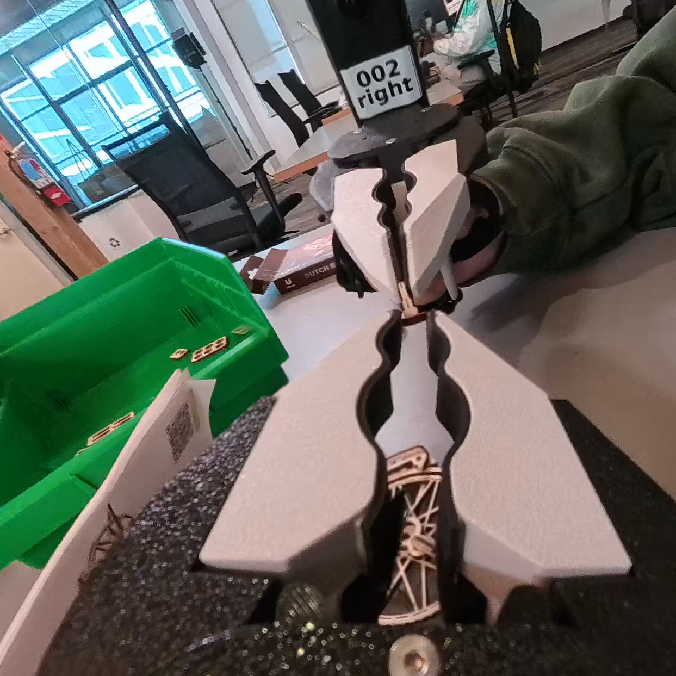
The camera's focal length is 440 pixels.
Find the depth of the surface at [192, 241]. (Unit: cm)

It's about 240.2 centimetres away.

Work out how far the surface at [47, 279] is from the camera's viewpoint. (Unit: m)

Roughly 4.903 metres.

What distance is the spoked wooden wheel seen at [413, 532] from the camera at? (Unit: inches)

6.6 inches.

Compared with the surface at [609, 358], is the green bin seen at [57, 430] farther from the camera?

Yes

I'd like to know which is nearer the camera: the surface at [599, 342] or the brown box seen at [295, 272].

The surface at [599, 342], it seems.

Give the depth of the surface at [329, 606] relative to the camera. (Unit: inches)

2.8 inches.

